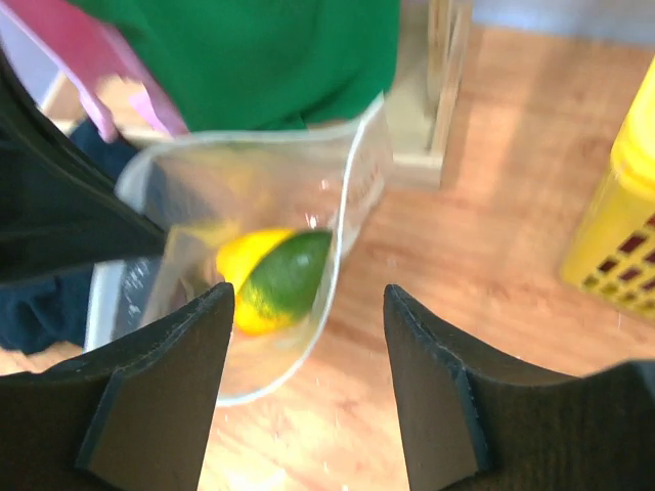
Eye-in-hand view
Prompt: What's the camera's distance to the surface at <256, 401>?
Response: 399 mm

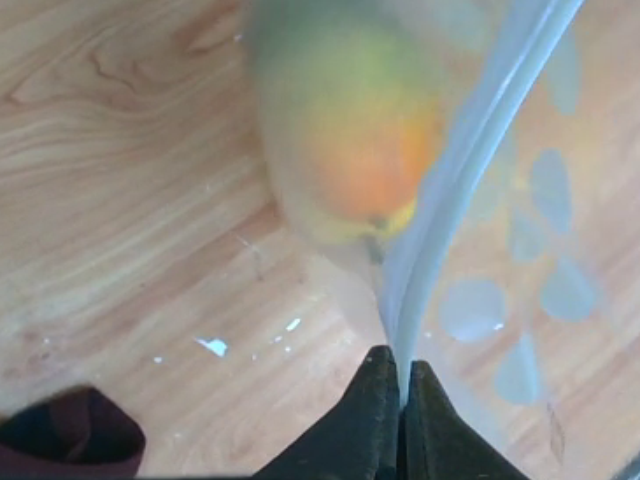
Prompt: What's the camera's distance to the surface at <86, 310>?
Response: 343 mm

